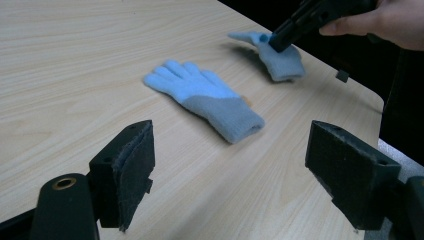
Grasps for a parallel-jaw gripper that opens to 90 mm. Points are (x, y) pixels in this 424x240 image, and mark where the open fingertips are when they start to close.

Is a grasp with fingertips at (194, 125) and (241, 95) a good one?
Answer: Yes

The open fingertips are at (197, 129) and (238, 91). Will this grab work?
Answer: Yes

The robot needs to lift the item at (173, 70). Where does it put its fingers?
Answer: [[179, 113], [230, 85]]

